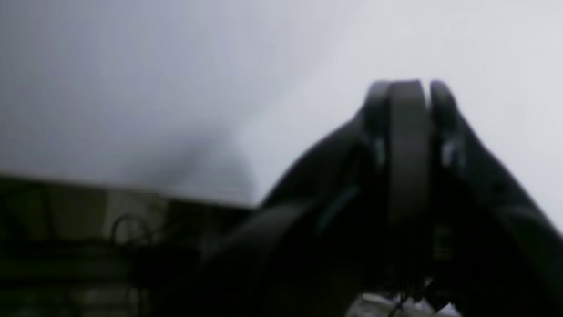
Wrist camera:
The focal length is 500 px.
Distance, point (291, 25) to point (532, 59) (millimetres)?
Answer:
111 millimetres
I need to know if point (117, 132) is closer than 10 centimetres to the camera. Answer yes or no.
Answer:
No
